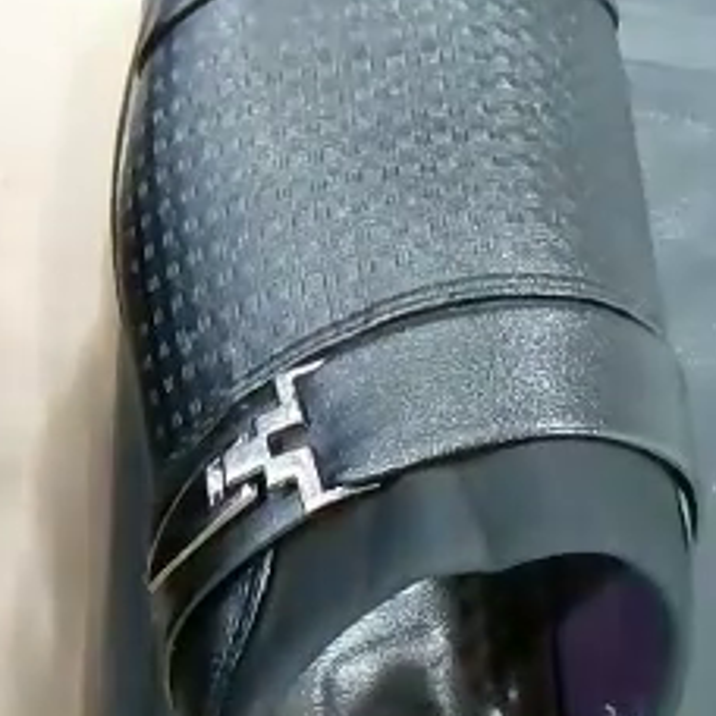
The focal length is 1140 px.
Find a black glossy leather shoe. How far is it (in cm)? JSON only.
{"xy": [412, 372], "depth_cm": 15.3}
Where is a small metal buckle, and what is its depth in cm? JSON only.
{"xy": [252, 466], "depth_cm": 16.0}
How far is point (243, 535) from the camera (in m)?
0.158
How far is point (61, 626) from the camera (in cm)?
31.0
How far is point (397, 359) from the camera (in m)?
0.155
